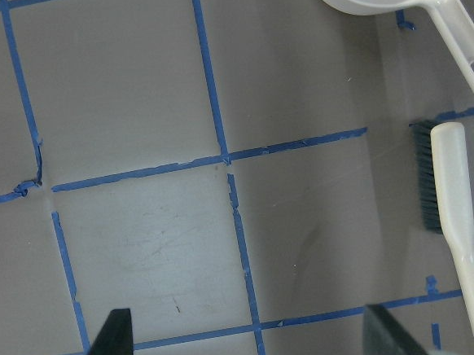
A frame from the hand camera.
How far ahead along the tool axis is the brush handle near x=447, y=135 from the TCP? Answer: 28.4 cm more.
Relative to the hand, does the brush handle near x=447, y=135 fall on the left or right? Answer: Going by the photo, right.
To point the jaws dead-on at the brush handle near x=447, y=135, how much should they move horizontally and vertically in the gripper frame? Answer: Move 25.6 cm right and 8.1 cm up.
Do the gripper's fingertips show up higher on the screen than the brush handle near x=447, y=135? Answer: No.
